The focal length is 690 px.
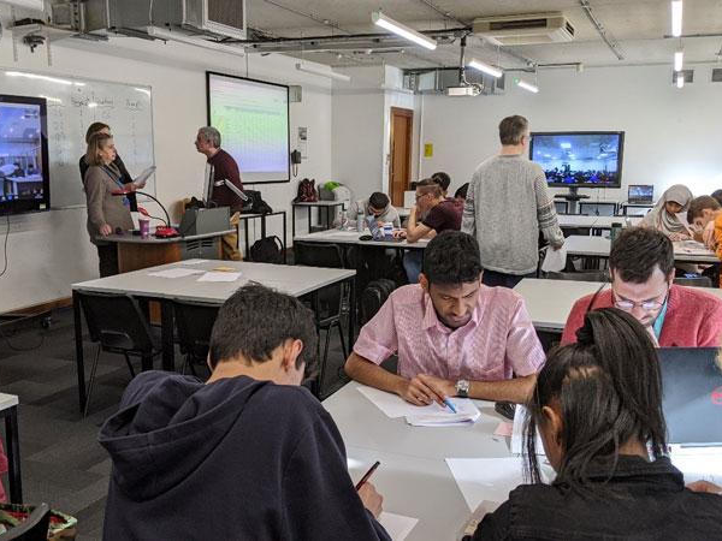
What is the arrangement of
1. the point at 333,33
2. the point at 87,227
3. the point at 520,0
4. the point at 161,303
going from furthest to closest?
the point at 333,33 > the point at 520,0 > the point at 87,227 > the point at 161,303

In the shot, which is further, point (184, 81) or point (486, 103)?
point (486, 103)

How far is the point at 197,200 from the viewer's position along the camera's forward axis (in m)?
7.66

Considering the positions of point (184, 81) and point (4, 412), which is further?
point (184, 81)

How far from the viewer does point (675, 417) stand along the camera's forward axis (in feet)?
5.82

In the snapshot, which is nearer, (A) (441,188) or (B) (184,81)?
(A) (441,188)

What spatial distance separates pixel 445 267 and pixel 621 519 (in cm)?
135

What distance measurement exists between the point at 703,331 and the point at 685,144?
11004mm

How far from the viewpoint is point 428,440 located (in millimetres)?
1966

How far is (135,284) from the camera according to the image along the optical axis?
13.2 ft

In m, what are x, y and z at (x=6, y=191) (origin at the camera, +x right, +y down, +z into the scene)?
(-2.97, -0.66, 5.70)

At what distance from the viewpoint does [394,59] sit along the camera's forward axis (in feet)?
39.3

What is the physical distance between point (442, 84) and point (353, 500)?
11.8 metres

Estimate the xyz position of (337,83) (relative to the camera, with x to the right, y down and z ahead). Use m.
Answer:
(-0.41, -3.23, 11.90)

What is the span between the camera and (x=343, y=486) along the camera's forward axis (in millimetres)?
1190

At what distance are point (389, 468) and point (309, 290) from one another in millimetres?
2335

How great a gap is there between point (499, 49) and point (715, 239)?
6696mm

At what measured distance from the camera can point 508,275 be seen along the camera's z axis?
14.2ft

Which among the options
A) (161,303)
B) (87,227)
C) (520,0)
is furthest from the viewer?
(520,0)

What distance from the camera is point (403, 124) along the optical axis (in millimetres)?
13314

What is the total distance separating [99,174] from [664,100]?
1006 centimetres

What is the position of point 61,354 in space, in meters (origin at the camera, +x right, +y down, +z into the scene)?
(-2.31, 0.64, 5.25)

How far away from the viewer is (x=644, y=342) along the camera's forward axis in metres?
1.17
